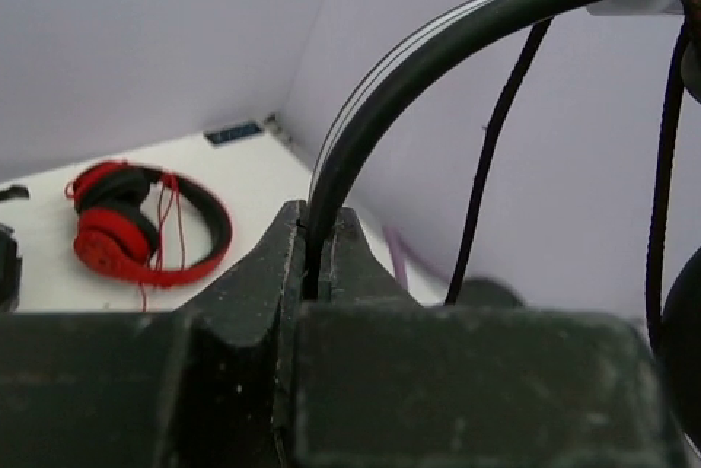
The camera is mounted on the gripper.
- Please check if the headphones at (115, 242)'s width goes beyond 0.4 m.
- no
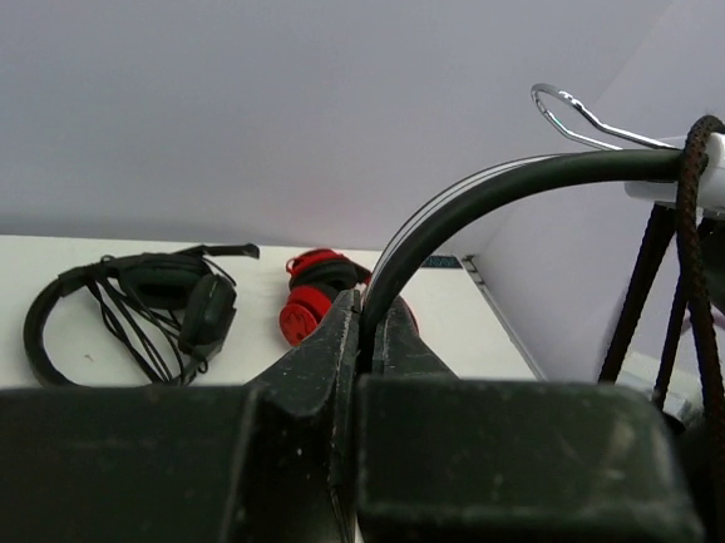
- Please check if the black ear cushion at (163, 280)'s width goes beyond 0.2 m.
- no
